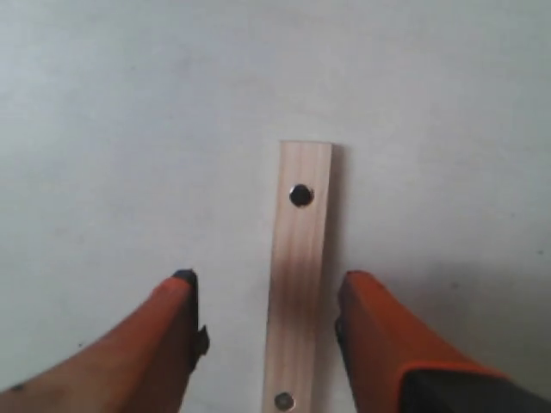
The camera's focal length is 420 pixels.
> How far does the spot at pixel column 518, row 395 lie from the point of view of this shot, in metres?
about 0.064 metres
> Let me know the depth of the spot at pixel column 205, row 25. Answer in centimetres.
about 14.0 centimetres
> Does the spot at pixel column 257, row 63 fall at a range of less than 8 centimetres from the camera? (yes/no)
no
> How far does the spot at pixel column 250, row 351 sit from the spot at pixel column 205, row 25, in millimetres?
about 115 millimetres
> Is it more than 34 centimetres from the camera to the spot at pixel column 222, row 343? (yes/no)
no
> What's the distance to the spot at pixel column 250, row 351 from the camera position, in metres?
about 0.157 metres
